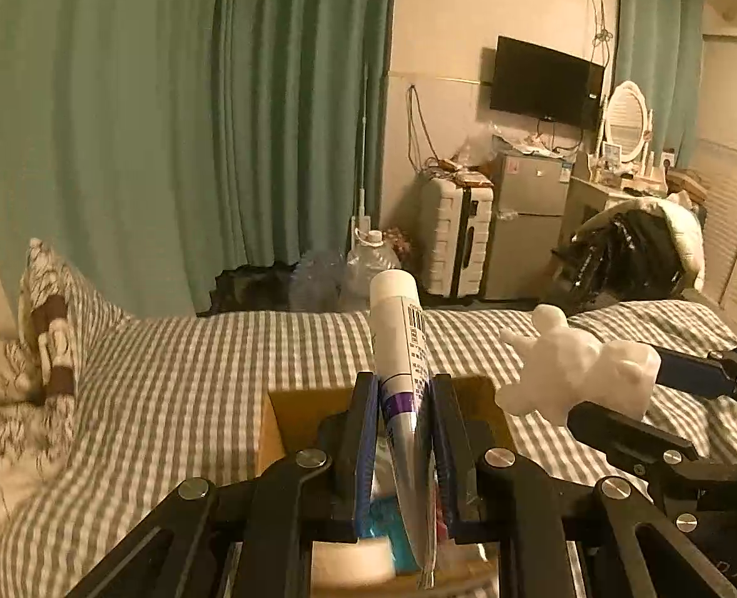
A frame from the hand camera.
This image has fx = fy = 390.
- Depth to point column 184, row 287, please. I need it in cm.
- It's about 151.6 centimeters away.
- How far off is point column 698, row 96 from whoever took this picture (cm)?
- The camera is 173.7 centimeters from point column 698, row 96.
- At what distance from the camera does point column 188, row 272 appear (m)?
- Roughly 1.579 meters.
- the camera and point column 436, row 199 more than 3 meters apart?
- No
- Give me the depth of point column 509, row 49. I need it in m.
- Depth: 1.648 meters.
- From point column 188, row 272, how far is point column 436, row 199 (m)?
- Straight line: 1.189 meters.
